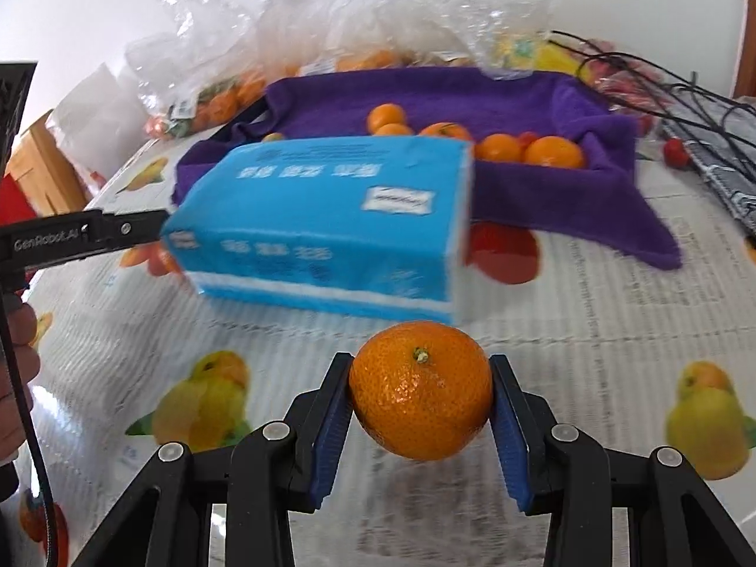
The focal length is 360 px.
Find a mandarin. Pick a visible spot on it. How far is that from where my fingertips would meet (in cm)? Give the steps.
Where the fingertips would meet: at (423, 371), depth ≈ 12.9 cm
Mandarin: at (421, 389), depth ≈ 9.0 cm
Forward = object depth − fingertip depth = 9.0 − 12.9 = -3.9 cm
Right of the fingertips ≈ -0.1 cm
Down from the fingertips ≈ -0.6 cm
Distance = √(forward² + right² + down²) = √((-3.9)² + (-0.1)² + (-0.6)²) = 3.9 cm
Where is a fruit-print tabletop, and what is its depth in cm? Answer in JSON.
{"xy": [620, 342], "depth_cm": 15.4}
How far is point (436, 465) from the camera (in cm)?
12.5
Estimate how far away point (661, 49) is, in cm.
38.1
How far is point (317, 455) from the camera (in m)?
0.070
